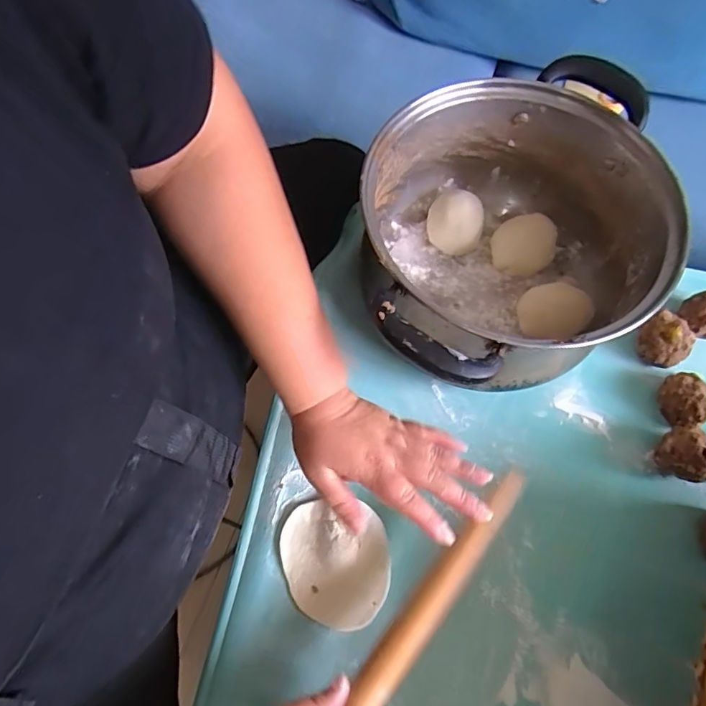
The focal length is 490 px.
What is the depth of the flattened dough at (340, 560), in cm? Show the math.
Edge pixels: (321, 499), (321, 626)
True size: about 10.5 cm
Size in pixels = 626 - 499 = 127 px
Depth = focal length * true size / size in pixels = 490 * 10.5 / 127 = 40.5 cm
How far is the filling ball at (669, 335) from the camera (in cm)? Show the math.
Edge pixels: (640, 360), (687, 323)
True size: about 5.9 cm
Size in pixels = sqrt((687 - 640)^2 + (360 - 323)^2) = 60 px
Depth = focal length * true size / size in pixels = 490 * 5.9 / 60 = 48.2 cm
